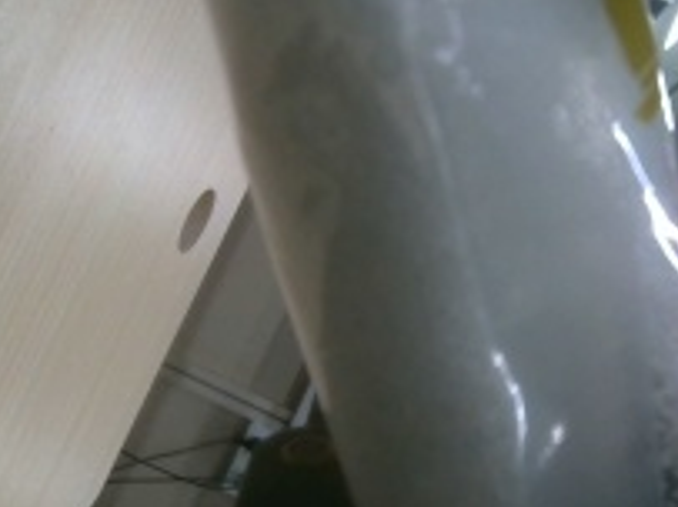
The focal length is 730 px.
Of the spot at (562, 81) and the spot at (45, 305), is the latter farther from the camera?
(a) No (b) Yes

(b) Yes

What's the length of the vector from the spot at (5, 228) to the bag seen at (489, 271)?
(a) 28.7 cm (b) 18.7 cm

(a) 28.7 cm

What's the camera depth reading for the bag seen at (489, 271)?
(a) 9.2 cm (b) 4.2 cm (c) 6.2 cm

(c) 6.2 cm

